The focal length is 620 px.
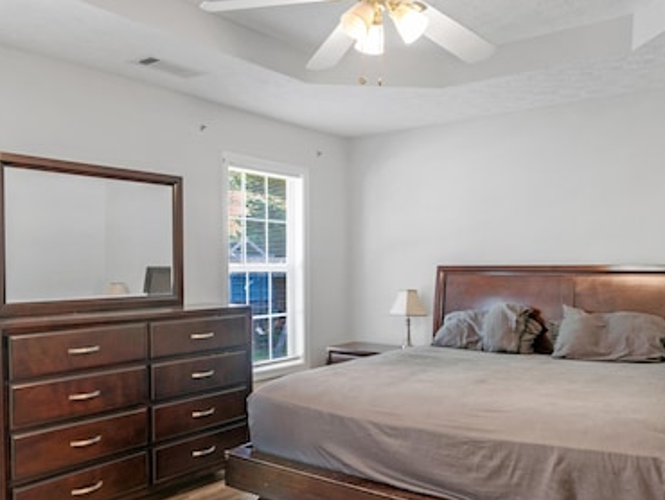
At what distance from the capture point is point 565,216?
4.49 m

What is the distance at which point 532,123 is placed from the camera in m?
4.62

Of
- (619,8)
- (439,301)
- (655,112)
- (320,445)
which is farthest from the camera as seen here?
(439,301)

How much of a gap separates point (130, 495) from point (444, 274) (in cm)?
282

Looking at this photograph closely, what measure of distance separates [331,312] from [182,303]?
171cm

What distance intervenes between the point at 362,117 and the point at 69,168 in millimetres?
2254

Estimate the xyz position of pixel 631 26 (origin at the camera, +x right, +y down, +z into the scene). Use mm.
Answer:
(1596, -1191, 3409)

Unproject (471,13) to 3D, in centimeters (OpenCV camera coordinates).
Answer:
(74, -125, 338)

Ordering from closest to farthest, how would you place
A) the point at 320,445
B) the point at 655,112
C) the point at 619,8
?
1. the point at 320,445
2. the point at 619,8
3. the point at 655,112

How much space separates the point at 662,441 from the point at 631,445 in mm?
110

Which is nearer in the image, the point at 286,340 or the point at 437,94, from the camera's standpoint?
the point at 437,94

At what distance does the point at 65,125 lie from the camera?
347 cm

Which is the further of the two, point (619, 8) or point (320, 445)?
point (619, 8)

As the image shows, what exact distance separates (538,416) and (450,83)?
2.40 metres

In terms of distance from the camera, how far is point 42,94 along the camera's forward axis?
3366 millimetres

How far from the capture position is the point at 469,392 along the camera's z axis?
2788mm

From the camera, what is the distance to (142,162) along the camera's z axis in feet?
12.7

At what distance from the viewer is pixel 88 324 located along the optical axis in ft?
9.97

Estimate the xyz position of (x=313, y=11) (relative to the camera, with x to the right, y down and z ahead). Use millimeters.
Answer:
(-101, -1236, 3287)

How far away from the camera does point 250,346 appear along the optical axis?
3.93 metres

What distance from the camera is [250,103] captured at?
4.35m

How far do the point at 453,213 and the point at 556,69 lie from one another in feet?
5.07
